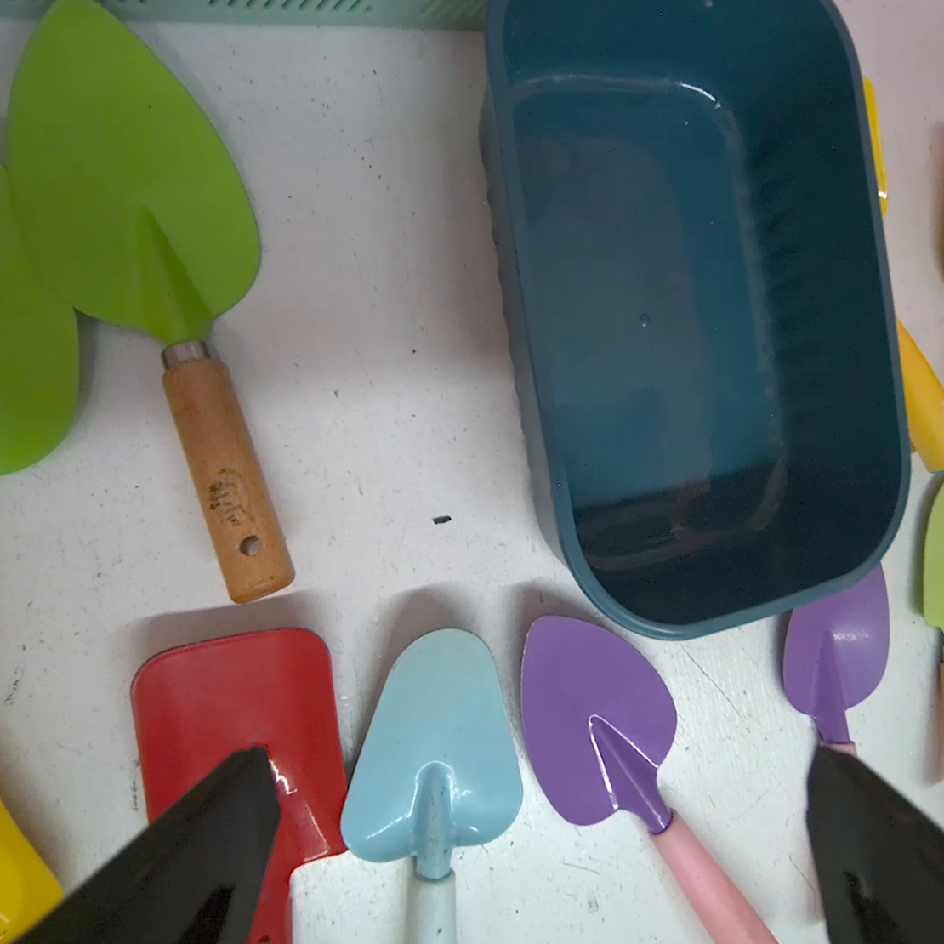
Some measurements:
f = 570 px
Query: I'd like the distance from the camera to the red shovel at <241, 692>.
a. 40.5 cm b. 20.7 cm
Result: b
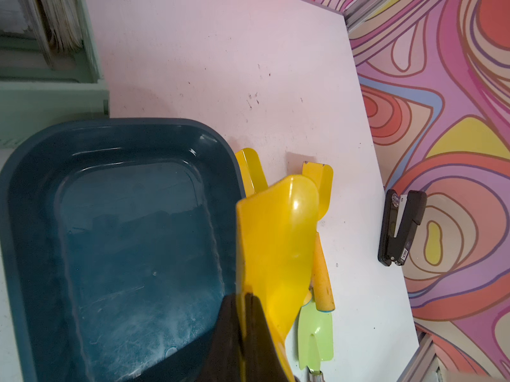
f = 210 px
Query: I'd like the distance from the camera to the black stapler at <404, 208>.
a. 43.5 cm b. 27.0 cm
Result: a
